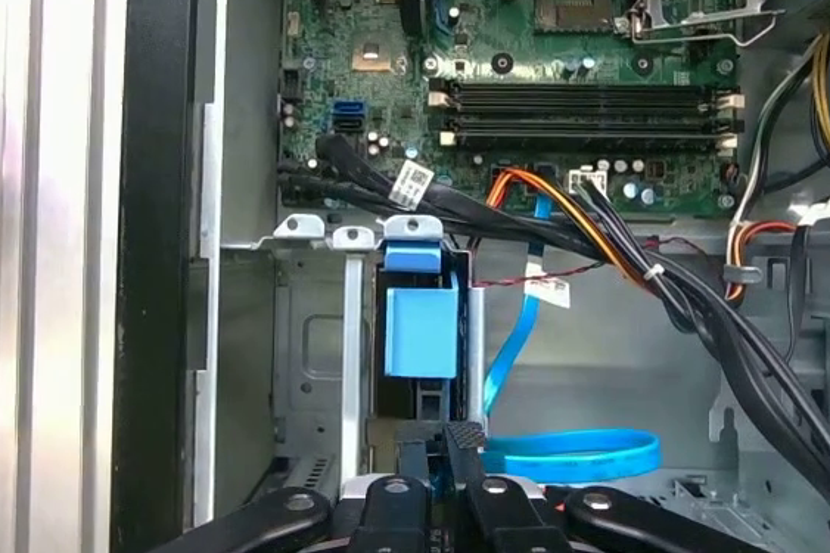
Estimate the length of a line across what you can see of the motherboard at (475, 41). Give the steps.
True size ≈ 24.0 cm
Endpoints: (283, 41), (731, 41)
Apparent size = 731 − 283 = 448 px
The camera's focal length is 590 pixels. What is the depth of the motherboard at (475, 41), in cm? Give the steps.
Depth = focal length × true size / apparent size = 590 × 24.0 / 448 = 31.6 cm
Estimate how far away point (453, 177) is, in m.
0.314
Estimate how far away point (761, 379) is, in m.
0.209
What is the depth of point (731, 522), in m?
0.279
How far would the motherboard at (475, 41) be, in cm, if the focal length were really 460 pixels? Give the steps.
Depth = focal length × true size / apparent size = 460 × 24.0 / 448 = 24.6 cm
